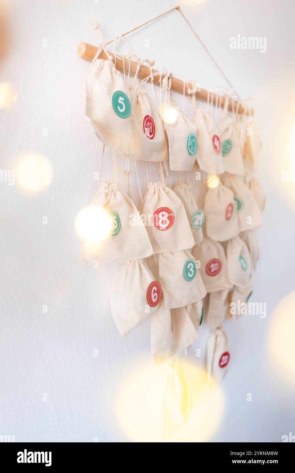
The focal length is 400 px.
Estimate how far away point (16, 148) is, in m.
0.541
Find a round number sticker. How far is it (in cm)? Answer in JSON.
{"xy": [121, 104], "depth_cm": 54.8}
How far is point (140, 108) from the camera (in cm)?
60.1
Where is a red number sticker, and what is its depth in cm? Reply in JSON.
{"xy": [154, 293], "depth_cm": 61.5}
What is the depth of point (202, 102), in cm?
76.2
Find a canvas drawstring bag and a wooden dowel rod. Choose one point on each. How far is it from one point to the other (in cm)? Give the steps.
Canvas drawstring bag: pixel (109, 104), depth ~ 53.3 cm
Wooden dowel rod: pixel (145, 72), depth ~ 62.9 cm
Offset in the image plane ~ 9.4 cm
Depth offset = 62.9 - 53.3 = 9.6 cm
Total distance = sqrt(offset in the image plane**2 + depth offset**2) = sqrt(9.4**2 + 9.6**2) = 13.4 cm
